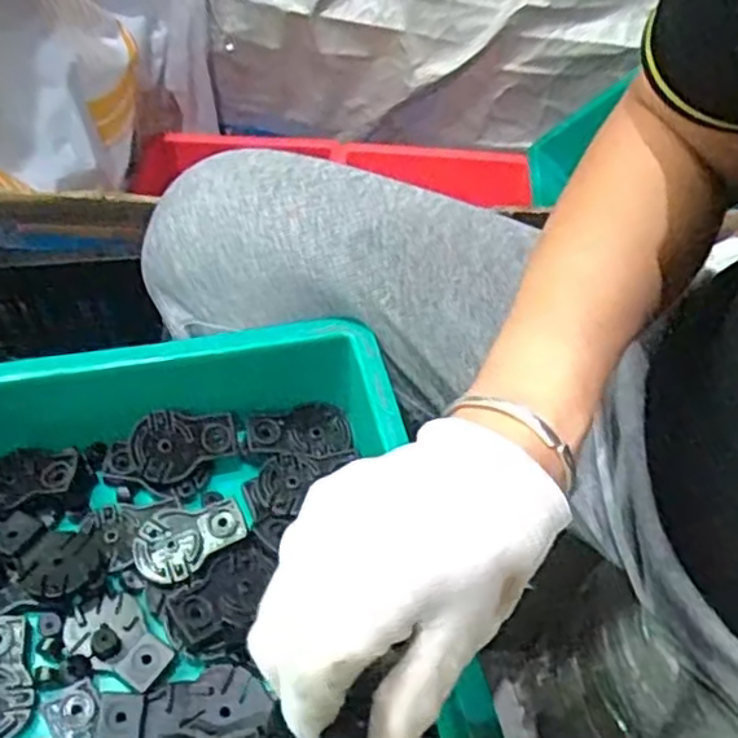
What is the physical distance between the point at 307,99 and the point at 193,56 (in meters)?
0.156

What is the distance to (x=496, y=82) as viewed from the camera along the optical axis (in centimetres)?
99.5

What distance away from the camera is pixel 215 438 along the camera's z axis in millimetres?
462

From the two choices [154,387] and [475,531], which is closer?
[475,531]

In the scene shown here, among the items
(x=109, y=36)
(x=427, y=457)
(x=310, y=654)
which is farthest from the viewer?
(x=109, y=36)

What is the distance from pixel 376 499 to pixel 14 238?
1.832 ft

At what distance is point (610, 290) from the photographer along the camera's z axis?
0.338 m

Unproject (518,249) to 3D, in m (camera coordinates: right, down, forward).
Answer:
(0.086, -0.070, 0.465)

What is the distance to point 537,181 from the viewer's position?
38.02 inches

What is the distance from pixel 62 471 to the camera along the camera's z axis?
43.4 cm

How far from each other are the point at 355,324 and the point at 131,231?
0.355 m

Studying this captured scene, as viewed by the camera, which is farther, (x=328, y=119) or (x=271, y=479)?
(x=328, y=119)

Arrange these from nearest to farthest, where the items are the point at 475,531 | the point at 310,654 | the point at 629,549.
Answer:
1. the point at 310,654
2. the point at 475,531
3. the point at 629,549

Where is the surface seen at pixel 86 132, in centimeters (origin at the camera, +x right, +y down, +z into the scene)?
(-29.6, -24.7, 79.8)

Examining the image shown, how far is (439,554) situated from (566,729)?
1.392 feet

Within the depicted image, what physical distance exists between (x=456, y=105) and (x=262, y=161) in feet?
2.102

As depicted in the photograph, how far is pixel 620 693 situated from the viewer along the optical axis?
1.884 feet

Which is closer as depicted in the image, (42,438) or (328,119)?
(42,438)

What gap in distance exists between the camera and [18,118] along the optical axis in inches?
30.76

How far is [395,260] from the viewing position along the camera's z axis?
437mm

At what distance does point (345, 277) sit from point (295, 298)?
1.20 inches

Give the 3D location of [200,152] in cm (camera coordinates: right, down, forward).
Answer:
(-22.8, -29.1, 103.8)

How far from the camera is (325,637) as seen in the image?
0.241 meters
